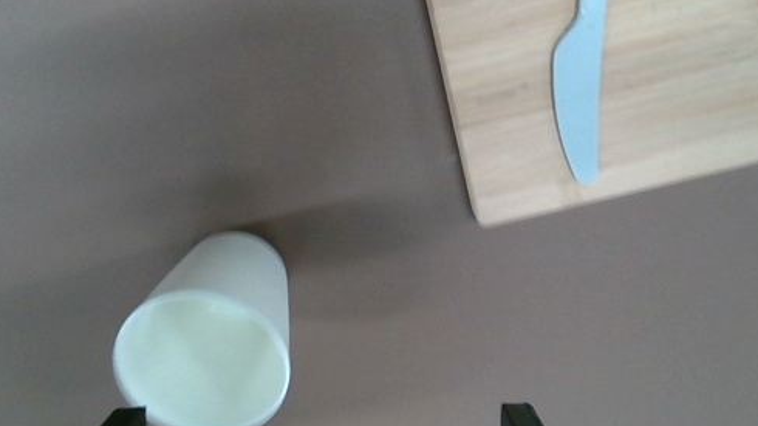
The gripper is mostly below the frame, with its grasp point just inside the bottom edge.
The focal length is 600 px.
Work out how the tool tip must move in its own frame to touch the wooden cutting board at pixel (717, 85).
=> 7.2 inches right, 3.9 inches up and 5.2 inches forward
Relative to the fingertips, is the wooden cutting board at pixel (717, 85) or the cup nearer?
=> the cup
